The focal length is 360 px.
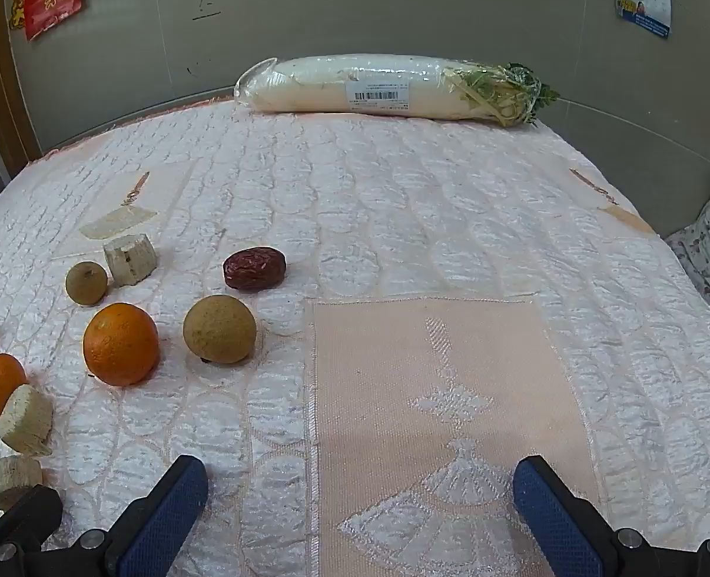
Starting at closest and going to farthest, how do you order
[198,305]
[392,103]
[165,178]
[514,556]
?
1. [514,556]
2. [198,305]
3. [165,178]
4. [392,103]

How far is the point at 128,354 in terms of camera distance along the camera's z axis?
0.386 ft

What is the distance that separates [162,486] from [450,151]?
299 millimetres

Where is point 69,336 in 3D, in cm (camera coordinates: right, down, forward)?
(-15.2, 1.7, 14.8)

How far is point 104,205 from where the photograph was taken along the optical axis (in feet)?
0.823

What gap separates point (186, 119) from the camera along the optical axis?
0.409 meters

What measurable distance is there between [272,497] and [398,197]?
184 mm

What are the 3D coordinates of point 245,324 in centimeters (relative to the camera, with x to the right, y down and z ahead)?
(-4.0, 1.2, 12.9)

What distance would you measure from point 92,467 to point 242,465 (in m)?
0.065

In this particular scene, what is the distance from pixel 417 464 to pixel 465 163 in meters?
0.236

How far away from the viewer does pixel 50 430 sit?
0.109 meters

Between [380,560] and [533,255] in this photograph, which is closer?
[380,560]

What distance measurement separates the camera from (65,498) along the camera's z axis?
0.290 ft

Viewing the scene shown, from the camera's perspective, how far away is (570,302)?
0.513ft

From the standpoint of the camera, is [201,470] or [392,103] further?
[392,103]

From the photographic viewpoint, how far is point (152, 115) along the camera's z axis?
46.4 cm

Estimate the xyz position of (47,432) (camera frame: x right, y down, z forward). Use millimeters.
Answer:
(-135, 54, 106)

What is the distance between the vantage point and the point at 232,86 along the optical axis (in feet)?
1.938

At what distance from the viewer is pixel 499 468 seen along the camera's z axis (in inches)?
4.00

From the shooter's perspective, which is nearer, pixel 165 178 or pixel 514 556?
pixel 514 556

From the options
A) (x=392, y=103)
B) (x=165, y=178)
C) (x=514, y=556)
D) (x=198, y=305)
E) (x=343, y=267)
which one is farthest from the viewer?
(x=392, y=103)

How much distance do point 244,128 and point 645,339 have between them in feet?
1.261

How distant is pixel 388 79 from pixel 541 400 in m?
0.317
